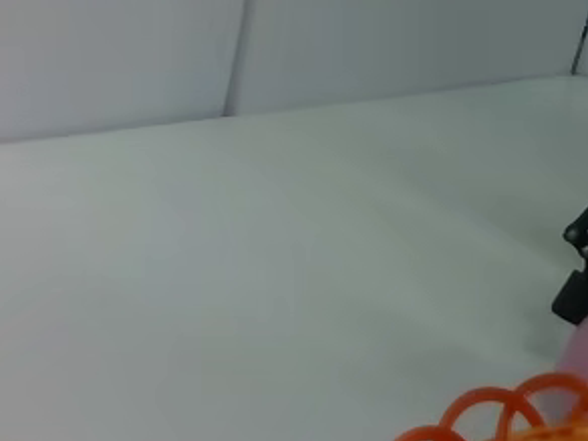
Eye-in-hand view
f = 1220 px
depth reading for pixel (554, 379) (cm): 34.2
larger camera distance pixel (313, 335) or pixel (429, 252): pixel (429, 252)
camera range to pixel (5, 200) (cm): 49.5
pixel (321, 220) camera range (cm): 53.9
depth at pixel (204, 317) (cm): 43.3
